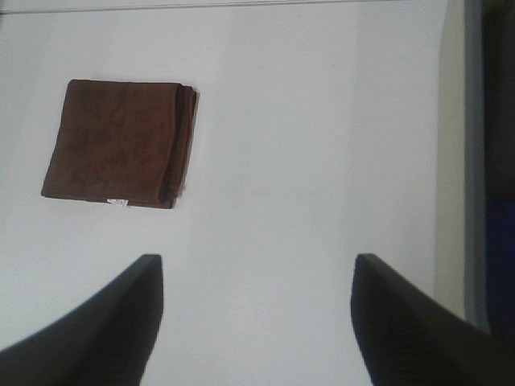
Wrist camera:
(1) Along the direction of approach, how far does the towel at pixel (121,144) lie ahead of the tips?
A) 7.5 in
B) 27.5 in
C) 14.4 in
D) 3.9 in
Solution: C)
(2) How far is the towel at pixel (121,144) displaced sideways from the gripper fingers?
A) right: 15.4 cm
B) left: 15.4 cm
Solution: B)
